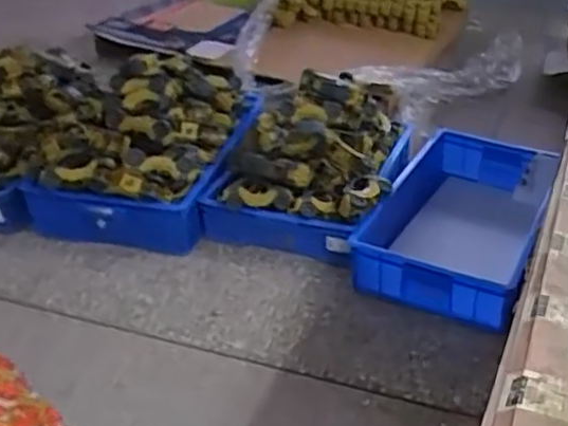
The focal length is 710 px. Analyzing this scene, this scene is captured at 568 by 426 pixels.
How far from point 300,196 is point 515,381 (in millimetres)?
1288

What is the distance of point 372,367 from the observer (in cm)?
147.4

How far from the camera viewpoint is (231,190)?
1784 mm

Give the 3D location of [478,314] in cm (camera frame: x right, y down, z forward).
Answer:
(42.0, 22.3, 150.0)

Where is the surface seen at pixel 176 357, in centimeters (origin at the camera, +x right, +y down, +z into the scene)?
(-20.9, 29.5, 152.7)

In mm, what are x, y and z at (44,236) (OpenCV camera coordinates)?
(-562, 59, 1915)

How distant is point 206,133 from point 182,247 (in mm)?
388

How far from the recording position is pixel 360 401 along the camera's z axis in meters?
1.394

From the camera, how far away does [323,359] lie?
1496 mm

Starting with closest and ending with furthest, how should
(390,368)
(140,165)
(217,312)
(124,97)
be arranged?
1. (390,368)
2. (217,312)
3. (140,165)
4. (124,97)

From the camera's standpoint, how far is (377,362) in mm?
1489

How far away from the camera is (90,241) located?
189.0 centimetres

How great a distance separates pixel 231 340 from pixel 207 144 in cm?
67.1

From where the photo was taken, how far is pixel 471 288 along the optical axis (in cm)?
148.2

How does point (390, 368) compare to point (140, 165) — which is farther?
point (140, 165)

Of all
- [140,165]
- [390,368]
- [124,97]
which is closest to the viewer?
[390,368]

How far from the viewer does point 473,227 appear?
187.5 cm

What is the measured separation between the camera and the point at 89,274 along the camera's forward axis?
70.39 inches

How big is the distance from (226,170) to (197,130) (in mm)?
167

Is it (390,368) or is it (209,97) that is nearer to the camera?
(390,368)

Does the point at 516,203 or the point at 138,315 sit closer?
the point at 138,315

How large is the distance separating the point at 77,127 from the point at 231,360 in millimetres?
736

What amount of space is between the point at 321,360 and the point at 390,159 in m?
0.734
